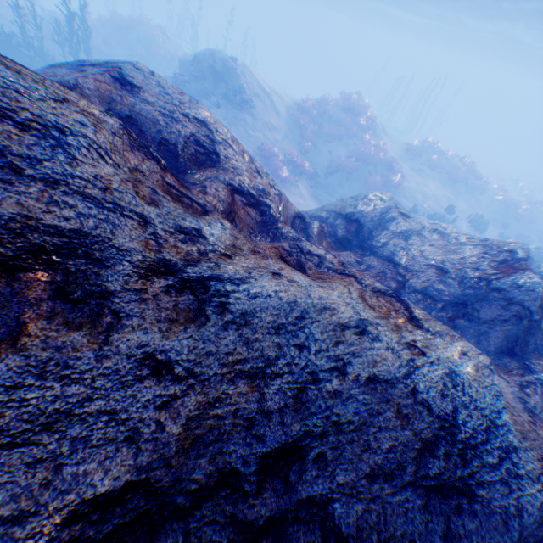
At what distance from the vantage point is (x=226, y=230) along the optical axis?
3.00m

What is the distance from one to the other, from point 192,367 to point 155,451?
1.79 feet

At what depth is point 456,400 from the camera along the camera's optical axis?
94.3 inches

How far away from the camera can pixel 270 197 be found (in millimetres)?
4680

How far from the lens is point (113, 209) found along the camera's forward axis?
2.10 meters

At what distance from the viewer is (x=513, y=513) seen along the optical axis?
2.00 m

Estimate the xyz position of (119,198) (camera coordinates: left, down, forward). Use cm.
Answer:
(122, -58, 217)

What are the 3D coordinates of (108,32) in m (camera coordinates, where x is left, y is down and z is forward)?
(14.01, -20.49, 23.30)

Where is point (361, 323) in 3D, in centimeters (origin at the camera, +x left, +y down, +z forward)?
(-91, 53, 274)

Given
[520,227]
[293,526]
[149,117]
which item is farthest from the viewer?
[520,227]

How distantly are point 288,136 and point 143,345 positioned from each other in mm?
19342

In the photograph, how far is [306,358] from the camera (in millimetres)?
2393

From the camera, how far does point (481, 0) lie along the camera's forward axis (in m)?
22.3

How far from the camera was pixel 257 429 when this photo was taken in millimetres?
2076

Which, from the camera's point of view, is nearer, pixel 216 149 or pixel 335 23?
pixel 216 149

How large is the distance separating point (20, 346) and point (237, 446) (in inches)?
60.6

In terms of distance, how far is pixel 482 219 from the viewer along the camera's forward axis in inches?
755

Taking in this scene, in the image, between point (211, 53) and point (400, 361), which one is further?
point (211, 53)

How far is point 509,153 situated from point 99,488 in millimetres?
88675

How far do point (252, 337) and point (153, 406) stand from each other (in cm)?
86

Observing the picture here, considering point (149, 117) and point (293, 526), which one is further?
point (149, 117)

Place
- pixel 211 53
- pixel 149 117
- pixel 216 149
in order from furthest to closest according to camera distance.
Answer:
pixel 211 53 → pixel 216 149 → pixel 149 117

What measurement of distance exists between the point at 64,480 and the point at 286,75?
275ft
